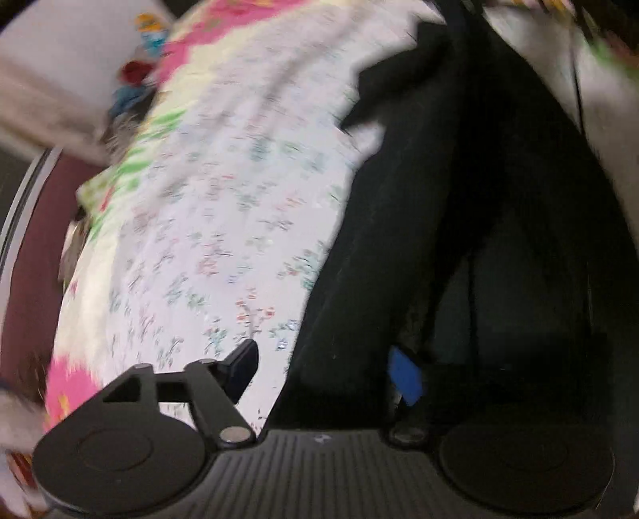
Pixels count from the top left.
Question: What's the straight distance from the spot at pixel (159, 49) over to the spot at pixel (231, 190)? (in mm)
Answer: 1659 mm

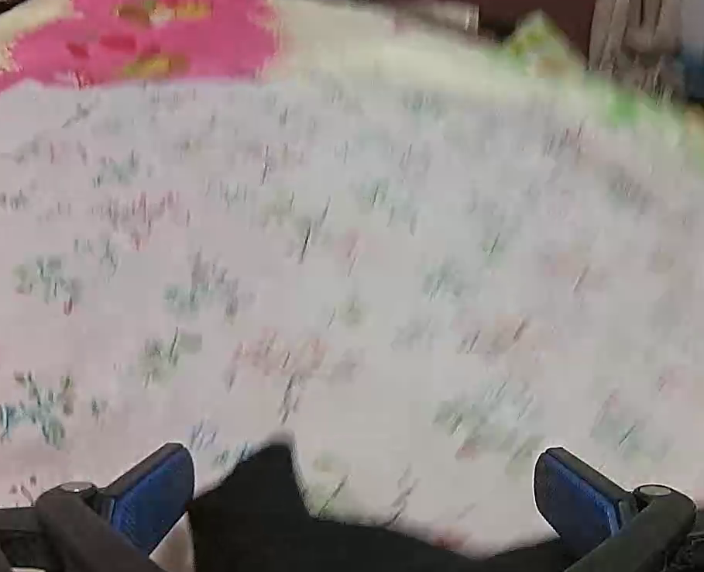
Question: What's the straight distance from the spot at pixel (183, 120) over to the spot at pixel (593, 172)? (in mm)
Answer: 364 mm

